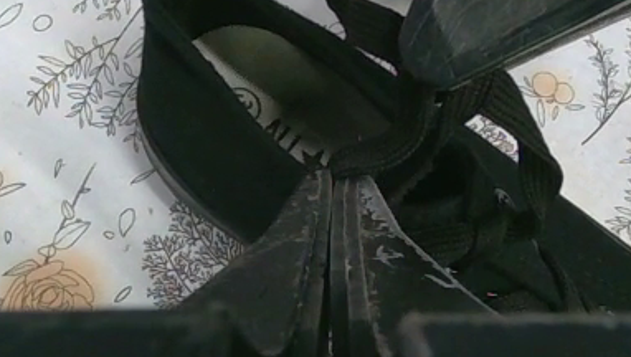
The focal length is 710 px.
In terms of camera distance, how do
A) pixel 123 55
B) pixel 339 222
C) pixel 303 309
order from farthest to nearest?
pixel 123 55 > pixel 339 222 > pixel 303 309

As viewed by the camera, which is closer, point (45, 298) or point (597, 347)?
point (597, 347)

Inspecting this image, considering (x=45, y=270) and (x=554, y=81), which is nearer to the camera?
(x=45, y=270)

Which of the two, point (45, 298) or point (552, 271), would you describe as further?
point (45, 298)

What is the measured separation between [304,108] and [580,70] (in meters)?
0.11

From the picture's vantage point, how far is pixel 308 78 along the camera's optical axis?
0.21 m

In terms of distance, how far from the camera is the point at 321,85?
210 millimetres

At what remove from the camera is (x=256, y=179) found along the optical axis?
0.18 meters

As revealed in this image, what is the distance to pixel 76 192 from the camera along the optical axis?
22.8 cm

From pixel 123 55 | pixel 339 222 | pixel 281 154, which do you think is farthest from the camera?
pixel 123 55

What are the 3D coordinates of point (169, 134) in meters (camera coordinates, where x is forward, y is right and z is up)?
(0.192, -0.039, 0.012)

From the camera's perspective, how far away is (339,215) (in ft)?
0.38

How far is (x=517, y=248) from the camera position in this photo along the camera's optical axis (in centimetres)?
17.3

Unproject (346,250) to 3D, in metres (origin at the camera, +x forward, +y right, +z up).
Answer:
(0.100, 0.004, -0.010)

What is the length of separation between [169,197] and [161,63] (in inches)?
2.45

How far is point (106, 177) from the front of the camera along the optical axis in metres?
0.23

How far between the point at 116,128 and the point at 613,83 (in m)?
0.18

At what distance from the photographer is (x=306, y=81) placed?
212 mm

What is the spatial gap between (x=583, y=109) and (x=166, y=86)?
153mm

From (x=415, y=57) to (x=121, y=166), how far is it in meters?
0.13

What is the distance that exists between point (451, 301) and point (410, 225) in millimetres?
87

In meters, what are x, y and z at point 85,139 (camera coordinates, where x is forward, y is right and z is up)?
(0.232, -0.074, 0.013)

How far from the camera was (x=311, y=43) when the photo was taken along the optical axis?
187mm
